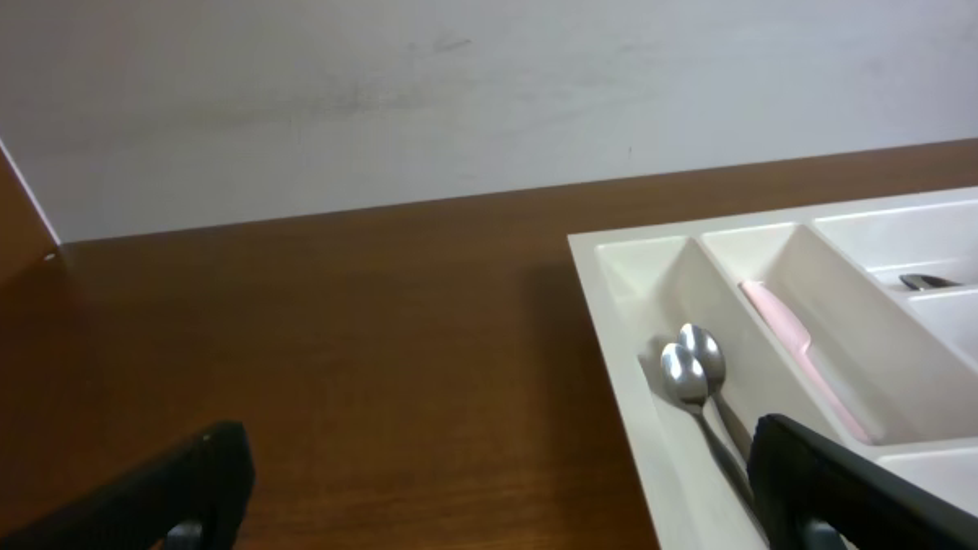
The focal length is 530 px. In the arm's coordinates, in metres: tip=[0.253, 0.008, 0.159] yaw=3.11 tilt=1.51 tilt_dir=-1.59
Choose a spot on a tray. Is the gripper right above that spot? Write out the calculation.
Tray: at (916, 353)
Going straight down, the gripper lands: below the picture
Offset right in the picture ≈ 0.208 m
Offset up in the picture ≈ 0.153 m
Picture right, in the arm's axes = (cos(yaw), sin(yaw)) = (cos(3.11), sin(3.11)) = (-1.000, 0.032)
Picture up, in the arm's axes = (-sin(yaw), cos(yaw)) = (-0.032, -1.000)
Move = offset right · picture right + offset up · picture up = 0.208 · (-1.000, 0.032) + 0.153 · (-0.032, -1.000) = (-0.213, -0.146) m
Target = tip + move = (0.253, 0.008) + (-0.213, -0.146) = (0.040, -0.138) m
Distance to move = √((-0.213)² + (-0.146)²) = 0.258 m
Lined up (within 0.02 m)? 0.258 ≥ 0.02, so no
